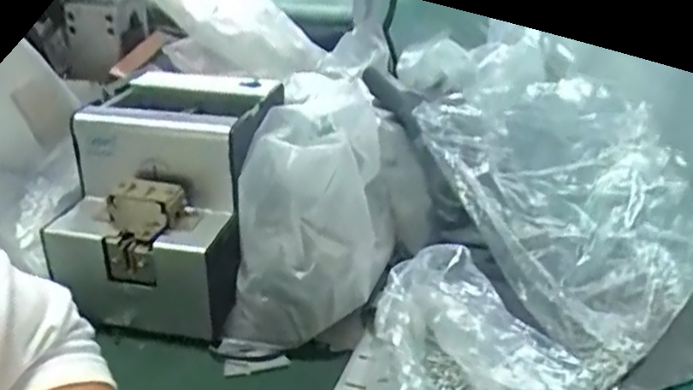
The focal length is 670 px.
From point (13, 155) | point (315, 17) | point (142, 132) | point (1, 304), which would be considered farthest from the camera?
point (315, 17)

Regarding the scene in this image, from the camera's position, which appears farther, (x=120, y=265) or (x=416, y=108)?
(x=416, y=108)

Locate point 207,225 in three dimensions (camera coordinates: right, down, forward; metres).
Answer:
(-0.103, 0.023, 0.495)

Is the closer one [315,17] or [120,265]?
[120,265]

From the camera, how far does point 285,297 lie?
1.497 feet

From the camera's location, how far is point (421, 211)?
0.599 metres

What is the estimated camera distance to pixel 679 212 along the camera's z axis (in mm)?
582

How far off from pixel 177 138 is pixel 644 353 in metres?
0.374

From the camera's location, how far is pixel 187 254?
0.456 meters

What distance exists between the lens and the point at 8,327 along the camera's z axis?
12.03 inches

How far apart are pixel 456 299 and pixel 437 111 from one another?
0.209 m

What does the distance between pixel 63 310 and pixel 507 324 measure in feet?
0.917

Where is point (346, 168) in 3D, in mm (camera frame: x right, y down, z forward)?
(0, -20, 493)

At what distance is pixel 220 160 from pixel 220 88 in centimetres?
11.7

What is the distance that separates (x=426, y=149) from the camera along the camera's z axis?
1.977ft

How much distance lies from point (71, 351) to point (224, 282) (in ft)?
0.596

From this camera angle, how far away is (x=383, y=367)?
0.446 m

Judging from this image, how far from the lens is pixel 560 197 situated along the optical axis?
0.615m

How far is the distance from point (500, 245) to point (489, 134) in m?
0.129

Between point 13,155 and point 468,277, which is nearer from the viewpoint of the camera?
point 468,277

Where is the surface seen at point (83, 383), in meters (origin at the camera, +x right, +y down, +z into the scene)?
(-0.130, 0.093, 0.328)

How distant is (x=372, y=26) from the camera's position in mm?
802

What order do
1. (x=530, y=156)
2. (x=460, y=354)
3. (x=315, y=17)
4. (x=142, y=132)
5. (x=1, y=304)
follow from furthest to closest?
(x=315, y=17) → (x=530, y=156) → (x=142, y=132) → (x=460, y=354) → (x=1, y=304)
